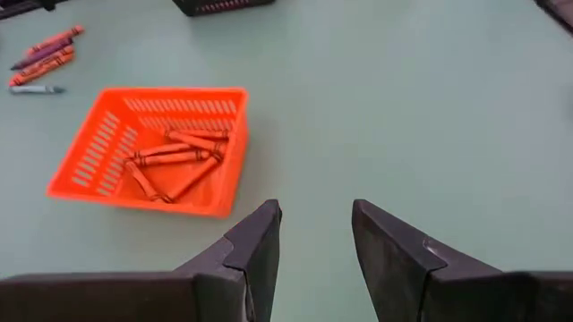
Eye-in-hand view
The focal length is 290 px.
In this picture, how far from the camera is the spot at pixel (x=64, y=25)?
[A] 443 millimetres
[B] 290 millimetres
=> A
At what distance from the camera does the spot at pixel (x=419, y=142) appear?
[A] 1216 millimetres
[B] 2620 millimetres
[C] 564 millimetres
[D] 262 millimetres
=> D
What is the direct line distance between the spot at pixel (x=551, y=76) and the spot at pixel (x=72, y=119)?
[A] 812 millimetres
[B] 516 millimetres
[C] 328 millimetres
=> B
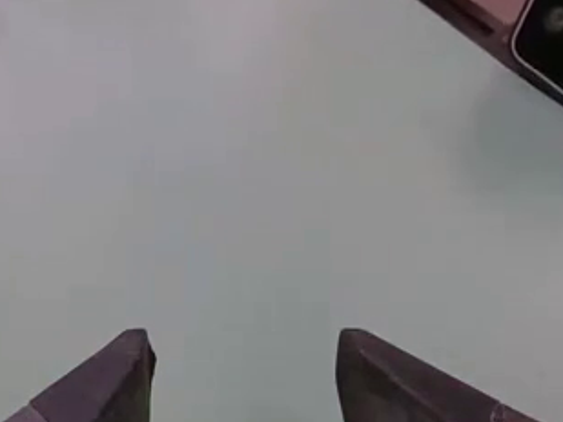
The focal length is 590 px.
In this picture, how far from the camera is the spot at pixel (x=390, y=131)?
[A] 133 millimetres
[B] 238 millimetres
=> B
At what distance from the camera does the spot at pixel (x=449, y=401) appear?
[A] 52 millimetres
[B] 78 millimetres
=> B
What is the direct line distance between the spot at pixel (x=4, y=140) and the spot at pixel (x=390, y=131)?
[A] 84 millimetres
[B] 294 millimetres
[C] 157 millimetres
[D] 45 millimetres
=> C
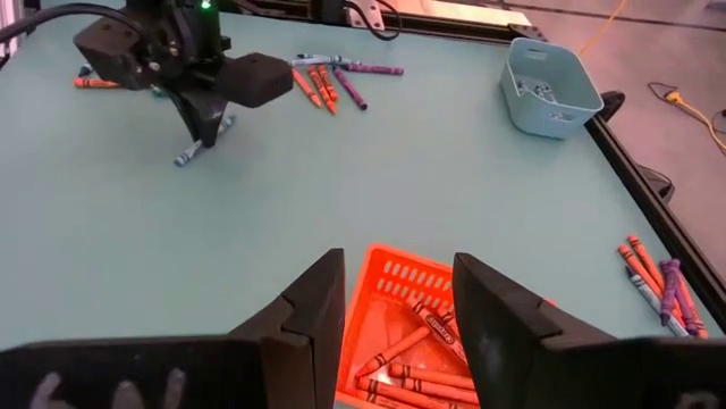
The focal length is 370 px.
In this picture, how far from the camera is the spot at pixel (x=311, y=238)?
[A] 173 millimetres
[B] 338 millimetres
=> B
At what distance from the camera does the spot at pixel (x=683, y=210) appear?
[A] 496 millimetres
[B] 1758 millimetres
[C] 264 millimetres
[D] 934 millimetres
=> B
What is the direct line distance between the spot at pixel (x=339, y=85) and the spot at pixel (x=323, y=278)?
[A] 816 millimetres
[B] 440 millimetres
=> B
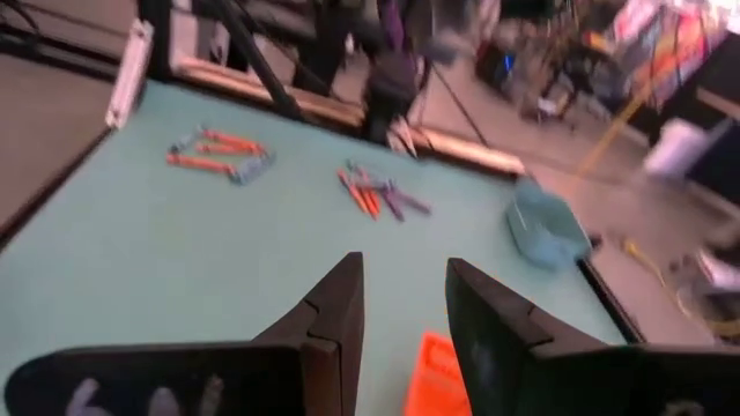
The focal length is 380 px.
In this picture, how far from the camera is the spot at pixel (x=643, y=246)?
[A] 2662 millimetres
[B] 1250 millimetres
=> A
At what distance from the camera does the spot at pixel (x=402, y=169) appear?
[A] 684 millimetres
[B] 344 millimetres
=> A
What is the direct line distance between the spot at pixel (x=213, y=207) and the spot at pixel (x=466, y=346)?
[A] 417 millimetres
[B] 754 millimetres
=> A
